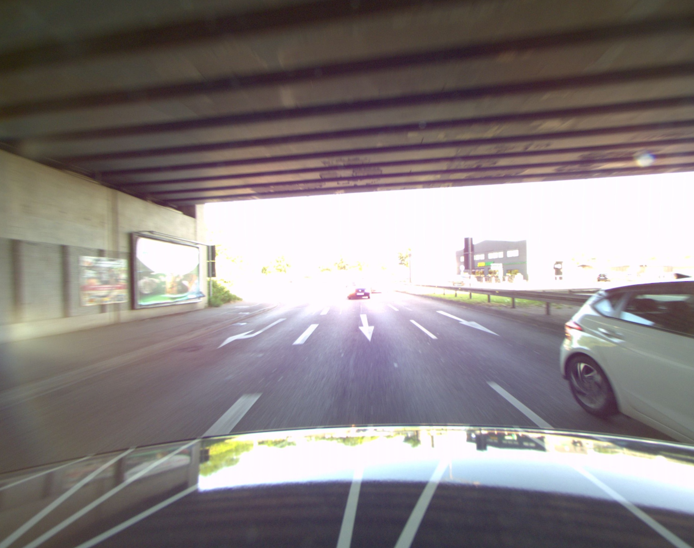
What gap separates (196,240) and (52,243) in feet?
20.8

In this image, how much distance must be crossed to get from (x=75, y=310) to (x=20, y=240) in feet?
7.19

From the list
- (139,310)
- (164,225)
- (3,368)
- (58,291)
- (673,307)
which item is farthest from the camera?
(164,225)

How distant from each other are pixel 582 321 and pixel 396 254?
2379 inches

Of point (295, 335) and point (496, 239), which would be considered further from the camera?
point (496, 239)

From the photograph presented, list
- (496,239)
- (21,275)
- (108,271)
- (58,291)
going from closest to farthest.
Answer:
1. (21,275)
2. (58,291)
3. (108,271)
4. (496,239)

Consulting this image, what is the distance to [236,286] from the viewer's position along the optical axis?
54672mm

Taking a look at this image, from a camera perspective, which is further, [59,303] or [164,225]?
[164,225]

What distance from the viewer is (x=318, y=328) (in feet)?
31.6

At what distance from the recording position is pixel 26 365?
19.5 feet

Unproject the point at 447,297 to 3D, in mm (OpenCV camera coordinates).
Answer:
(6558, 1488, 17556)

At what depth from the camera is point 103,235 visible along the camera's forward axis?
9.85m

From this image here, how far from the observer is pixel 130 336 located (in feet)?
28.6

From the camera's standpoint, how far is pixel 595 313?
288 cm

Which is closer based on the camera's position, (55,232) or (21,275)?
(21,275)

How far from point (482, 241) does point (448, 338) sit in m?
53.9

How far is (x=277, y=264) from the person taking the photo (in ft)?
242

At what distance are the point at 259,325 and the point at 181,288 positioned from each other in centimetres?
453

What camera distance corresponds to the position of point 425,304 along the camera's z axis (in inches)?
611

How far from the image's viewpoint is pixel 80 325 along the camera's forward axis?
29.4ft

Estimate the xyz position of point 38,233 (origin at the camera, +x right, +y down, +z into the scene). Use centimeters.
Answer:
(-780, -101, 808)

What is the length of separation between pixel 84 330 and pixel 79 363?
3.88 m

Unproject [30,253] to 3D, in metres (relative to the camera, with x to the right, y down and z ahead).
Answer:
(-7.80, -0.49, 7.87)
